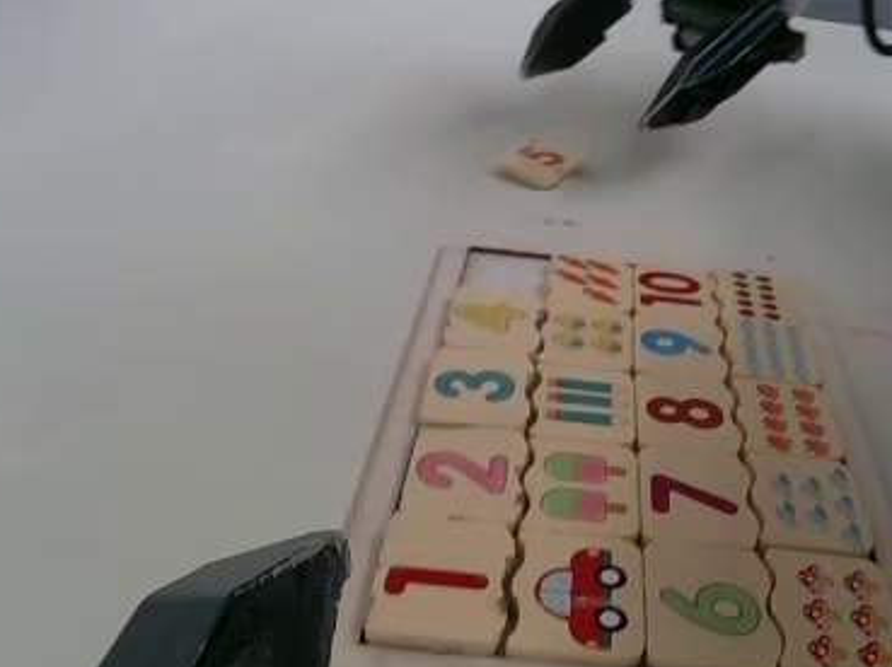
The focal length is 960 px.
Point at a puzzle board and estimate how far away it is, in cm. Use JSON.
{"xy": [622, 511], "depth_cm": 22.5}
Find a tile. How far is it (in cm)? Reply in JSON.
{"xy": [832, 605], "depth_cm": 20.8}
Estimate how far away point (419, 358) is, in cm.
27.2
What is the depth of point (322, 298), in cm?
29.5
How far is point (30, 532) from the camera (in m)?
0.200
